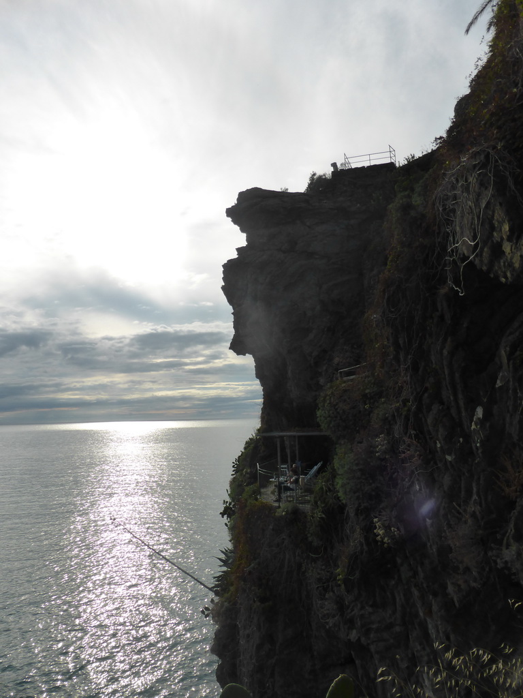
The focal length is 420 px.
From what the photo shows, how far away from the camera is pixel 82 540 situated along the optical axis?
43.3 metres

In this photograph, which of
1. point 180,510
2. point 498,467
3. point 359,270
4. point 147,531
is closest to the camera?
point 498,467

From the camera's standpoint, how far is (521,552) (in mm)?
7617

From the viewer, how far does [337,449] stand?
15328 millimetres

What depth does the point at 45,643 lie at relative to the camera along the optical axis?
2583 cm

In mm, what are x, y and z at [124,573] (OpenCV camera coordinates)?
(-11547, 18977, 35500)

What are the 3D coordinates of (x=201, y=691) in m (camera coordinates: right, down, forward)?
(-3.16, 18.15, 22.27)

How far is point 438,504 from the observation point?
10.1 metres

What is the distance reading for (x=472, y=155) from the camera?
823 centimetres

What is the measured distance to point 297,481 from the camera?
1883 cm

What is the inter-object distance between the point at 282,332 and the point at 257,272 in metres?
3.83

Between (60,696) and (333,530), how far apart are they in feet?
60.2

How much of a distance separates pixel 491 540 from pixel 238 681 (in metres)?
13.7

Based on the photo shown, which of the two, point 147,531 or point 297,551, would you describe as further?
point 147,531

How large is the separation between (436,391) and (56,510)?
57693 mm

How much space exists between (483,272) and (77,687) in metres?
27.6

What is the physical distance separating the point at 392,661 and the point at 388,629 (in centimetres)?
73

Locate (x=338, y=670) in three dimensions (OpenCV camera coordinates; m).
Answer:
(2.54, 10.66, 13.93)

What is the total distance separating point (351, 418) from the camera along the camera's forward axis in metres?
15.3

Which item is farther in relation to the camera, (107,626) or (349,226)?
(107,626)

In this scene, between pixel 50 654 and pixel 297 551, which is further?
pixel 50 654

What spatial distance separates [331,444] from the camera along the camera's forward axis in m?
22.4

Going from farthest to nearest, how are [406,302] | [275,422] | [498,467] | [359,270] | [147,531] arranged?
[147,531] > [275,422] > [359,270] > [406,302] > [498,467]
